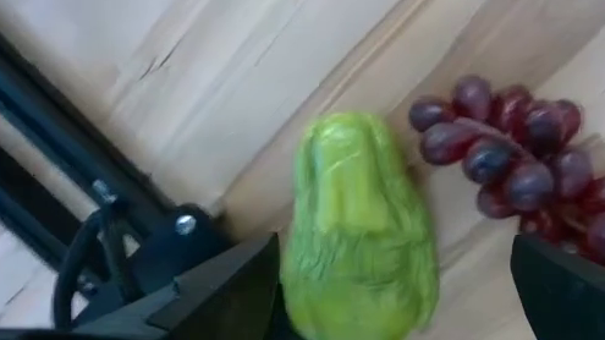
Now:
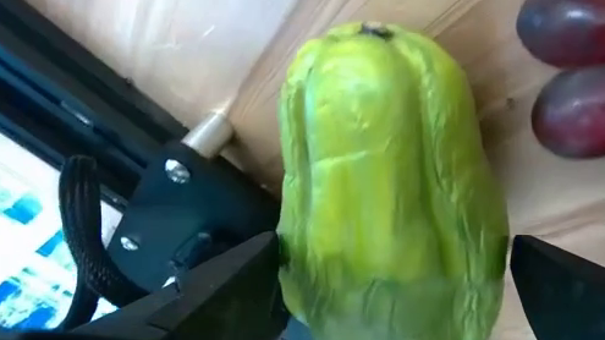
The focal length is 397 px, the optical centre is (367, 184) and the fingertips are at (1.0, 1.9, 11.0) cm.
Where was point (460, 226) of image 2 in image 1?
[403, 203]
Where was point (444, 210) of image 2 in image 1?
[393, 193]
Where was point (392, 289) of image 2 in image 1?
[371, 238]
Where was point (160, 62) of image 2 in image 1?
[183, 158]
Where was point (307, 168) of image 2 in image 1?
[315, 181]
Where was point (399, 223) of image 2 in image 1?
[371, 194]
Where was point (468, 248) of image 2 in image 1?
[411, 216]
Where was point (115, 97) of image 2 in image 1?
[138, 181]
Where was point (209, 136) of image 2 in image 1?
[210, 206]
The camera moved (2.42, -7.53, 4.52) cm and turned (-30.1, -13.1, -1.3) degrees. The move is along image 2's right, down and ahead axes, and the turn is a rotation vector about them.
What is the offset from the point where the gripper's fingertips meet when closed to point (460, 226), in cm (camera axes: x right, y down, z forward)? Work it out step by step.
Same point in image 1: (403, 203)
Lens distortion: small
Without the rotation = (403, 203) rotated by (30.1, 13.1, 1.3) degrees = (514, -25)
Disparity in y = -25 - 226 = -251 px
Pixels from centre = -25 - 184 = -209 px
Depth = (focal length · move down - pixels from centre · move ahead) / disparity = (397 · (-7.53) - (-209) · 4.52) / (-251) = (-2989.41 - (-944.68)) / (-251) = -2044.73 / (-251) = 8.1 cm
Right of the camera = (x - centre x) · depth / focal length = (460 - 367) · 8.1 / 397 = 1.9 cm
Down from the camera = (y - centre y) · depth / focal length = (226 - 184) · 8.1 / 397 = 0.9 cm
Offset = (right, down, depth) - fingertips = (1.9, 0.9, 8.1) - (1.0, 1.9, 11.0) = (0.9, -1.0, -2.9) cm
Between the fingers? no
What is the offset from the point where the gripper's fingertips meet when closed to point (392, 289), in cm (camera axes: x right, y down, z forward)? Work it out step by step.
Same point in image 1: (371, 238)
Lens distortion: small
Without the rotation = (371, 238) rotated by (30.1, 13.1, 1.3) degrees = (471, 19)
Disparity in y = 19 - 289 = -270 px
Pixels from centre = 19 - 184 = -165 px
Depth = (focal length · move down - pixels from centre · move ahead) / disparity = (397 · (-7.53) - (-165) · 4.52) / (-270) = (-2989.41 - (-745.8)) / (-270) = -2243.61 / (-270) = 8.3 cm
Right of the camera = (x - centre x) · depth / focal length = (392 - 367) · 8.3 / 397 = 0.5 cm
Down from the camera = (y - centre y) · depth / focal length = (289 - 184) · 8.3 / 397 = 2.2 cm
Offset = (right, down, depth) - fingertips = (0.5, 2.2, 8.3) - (1.0, 1.9, 11.0) = (-0.5, 0.3, -2.7) cm
Between the fingers? maybe
